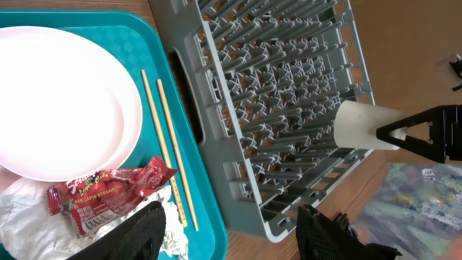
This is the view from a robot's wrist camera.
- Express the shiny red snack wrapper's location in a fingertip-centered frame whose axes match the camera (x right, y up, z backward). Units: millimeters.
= (-145, -40, -158)
